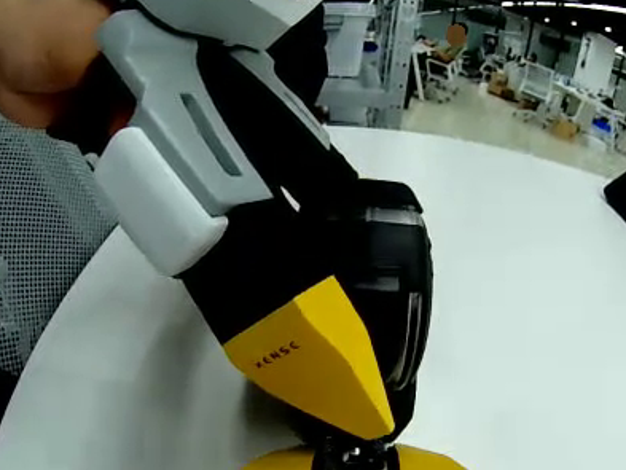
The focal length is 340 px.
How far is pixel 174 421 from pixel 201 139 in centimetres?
12.9

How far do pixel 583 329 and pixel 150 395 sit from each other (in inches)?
10.47

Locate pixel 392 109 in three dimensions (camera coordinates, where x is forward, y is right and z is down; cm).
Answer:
(94.2, 22.6, -38.2)

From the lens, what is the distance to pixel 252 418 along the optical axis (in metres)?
0.138

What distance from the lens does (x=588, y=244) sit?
0.246m

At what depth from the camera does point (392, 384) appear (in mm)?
95

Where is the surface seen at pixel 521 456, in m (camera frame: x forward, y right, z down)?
(0.108, 0.094, 0.100)

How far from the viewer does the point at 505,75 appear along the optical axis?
3.873 m

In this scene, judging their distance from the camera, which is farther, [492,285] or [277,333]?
[492,285]

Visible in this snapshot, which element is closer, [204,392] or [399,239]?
[399,239]

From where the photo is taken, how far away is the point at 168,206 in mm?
68

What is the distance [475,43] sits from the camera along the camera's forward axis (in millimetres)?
4473

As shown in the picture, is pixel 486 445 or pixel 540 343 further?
pixel 540 343

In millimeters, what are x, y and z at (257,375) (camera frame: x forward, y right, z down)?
(79, -15, 35)

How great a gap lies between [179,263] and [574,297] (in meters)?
0.252

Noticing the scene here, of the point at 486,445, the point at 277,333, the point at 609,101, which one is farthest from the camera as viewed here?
the point at 609,101

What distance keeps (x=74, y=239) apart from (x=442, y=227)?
1.036ft

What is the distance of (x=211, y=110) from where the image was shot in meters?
0.088

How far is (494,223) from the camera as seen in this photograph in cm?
26.8

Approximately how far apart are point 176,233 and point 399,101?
975mm

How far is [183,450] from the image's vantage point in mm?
121

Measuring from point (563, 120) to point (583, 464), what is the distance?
4354mm

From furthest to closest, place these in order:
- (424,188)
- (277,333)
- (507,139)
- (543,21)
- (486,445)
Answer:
(543,21) → (507,139) → (424,188) → (486,445) → (277,333)
